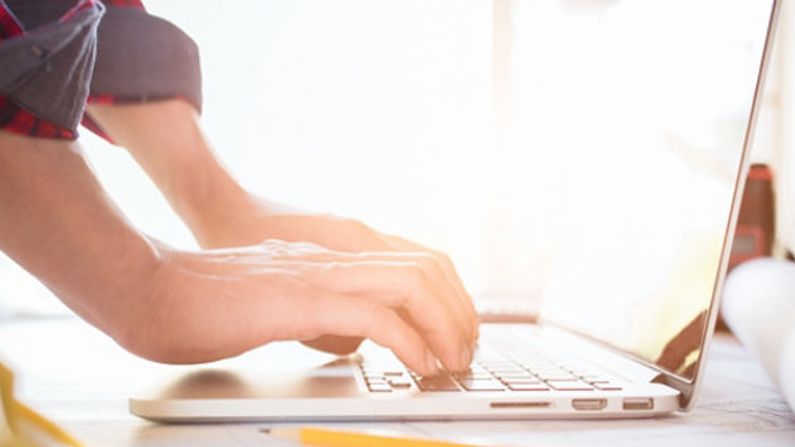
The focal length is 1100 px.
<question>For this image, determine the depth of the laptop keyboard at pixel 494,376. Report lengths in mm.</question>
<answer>480 millimeters</answer>
